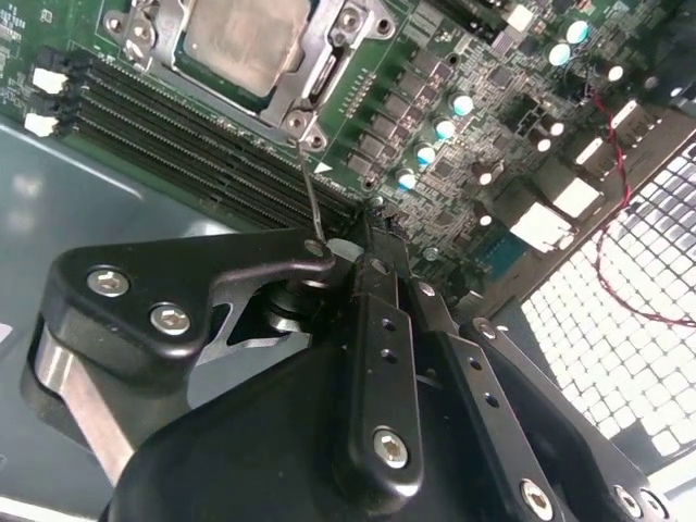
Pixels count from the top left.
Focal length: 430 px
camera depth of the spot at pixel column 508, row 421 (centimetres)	7.8
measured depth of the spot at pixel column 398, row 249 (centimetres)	14.0
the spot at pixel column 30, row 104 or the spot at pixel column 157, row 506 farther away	spot at pixel column 30, row 104
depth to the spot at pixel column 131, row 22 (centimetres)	16.9
